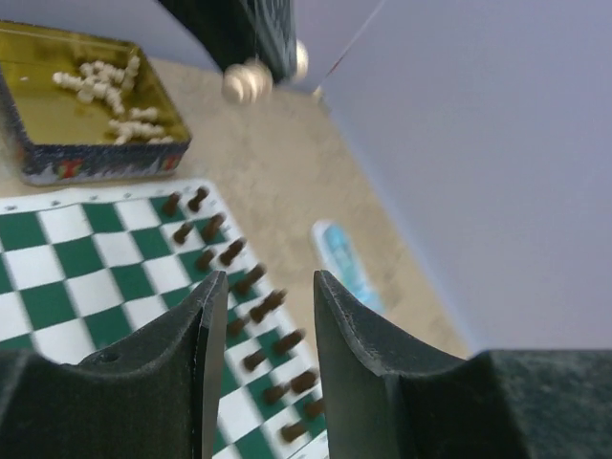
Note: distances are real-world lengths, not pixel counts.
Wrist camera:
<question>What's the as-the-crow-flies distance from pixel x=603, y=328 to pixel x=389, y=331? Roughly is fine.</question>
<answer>The Euclidean distance from pixel x=603, y=328 to pixel x=389, y=331 measures 23 inches.</answer>
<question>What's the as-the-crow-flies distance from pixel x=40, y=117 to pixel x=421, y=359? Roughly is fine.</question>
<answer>The Euclidean distance from pixel x=40, y=117 to pixel x=421, y=359 measures 19 inches.</answer>
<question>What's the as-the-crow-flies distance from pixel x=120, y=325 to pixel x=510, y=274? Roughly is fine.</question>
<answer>The Euclidean distance from pixel x=120, y=325 to pixel x=510, y=274 measures 21 inches.</answer>
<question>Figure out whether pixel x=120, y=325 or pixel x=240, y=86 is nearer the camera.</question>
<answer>From the camera's viewpoint, the closer of pixel x=240, y=86 and pixel x=120, y=325 is pixel x=240, y=86.</answer>
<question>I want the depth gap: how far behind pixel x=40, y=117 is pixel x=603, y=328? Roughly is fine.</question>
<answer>The depth of pixel x=603, y=328 exceeds that of pixel x=40, y=117 by 5 inches.</answer>
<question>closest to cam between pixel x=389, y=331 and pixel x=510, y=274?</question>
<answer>From the camera's viewpoint, the closer of pixel x=389, y=331 and pixel x=510, y=274 is pixel x=389, y=331.</answer>
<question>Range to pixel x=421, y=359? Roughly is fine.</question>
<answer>From the look of it, pixel x=421, y=359 is 3 inches from the camera.</answer>
